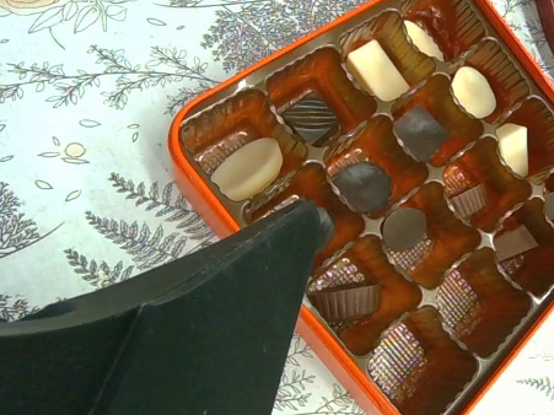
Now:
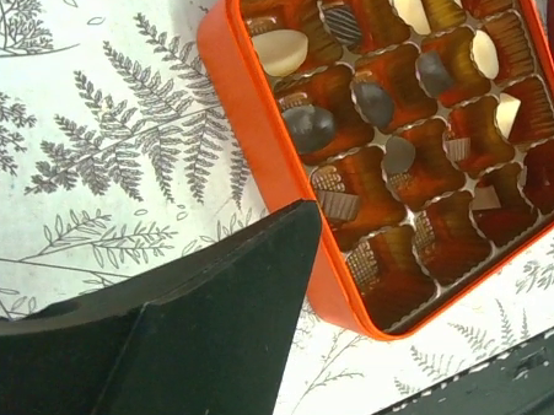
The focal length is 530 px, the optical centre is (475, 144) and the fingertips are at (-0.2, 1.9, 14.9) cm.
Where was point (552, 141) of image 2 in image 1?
out of view
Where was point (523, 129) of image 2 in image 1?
[542, 153]
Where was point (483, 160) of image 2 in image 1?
[506, 199]
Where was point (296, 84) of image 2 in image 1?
[275, 194]
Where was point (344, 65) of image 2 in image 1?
[313, 162]
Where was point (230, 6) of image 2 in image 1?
[173, 148]
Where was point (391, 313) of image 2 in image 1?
[442, 401]
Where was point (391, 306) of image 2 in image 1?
[443, 391]
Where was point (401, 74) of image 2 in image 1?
[386, 144]
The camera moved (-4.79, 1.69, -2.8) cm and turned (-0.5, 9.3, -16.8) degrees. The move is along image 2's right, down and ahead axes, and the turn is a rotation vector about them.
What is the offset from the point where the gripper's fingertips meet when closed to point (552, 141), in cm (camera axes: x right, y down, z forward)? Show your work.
Match in image 1: out of view, so can't triangulate
Estimated depth ≈ 35.3 cm
Right of the camera = (x − centre x) × depth ÷ focal length = (552 − 475) × 35.3 ÷ 530 = 5.1 cm
Down from the camera = (y − centre y) × depth ÷ focal length = (141 − 144) × 35.3 ÷ 530 = -0.2 cm
Offset = (right, down, depth) − fingertips = (5.1, -0.2, 35.3) − (-0.2, 1.9, 14.9) = (5.3, -2.1, 20.4) cm
Between the fingers? no
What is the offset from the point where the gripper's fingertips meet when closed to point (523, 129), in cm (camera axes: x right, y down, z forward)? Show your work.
Match in image 1: (542, 153)
Lens distortion: small
Corrected for the turn = (542, 153) rotated by (0.5, -9.3, 16.8) degrees = (452, 155)
Disparity in x = 452 − 523 = -71 px
Pixels from centre = 452 − 475 = -23 px
Depth = (focal length × move right − pixels from centre × move ahead) ÷ disparity = (530 × (-4.79) − (-23) × (-2.8)) ÷ (-71) = (-2538.7 − 64.4) ÷ (-71) = -2603.1 ÷ (-71) = 36.7 cm
Right of the camera = (x − centre x) × depth ÷ focal length = (523 − 475) × 36.7 ÷ 530 = 3.3 cm
Down from the camera = (y − centre y) × depth ÷ focal length = (129 − 144) × 36.7 ÷ 530 = -1.0 cm
Offset = (right, down, depth) − fingertips = (3.3, -1.0, 36.7) − (-0.2, 1.9, 14.9) = (3.5, -2.9, 21.8) cm
Between the fingers? no
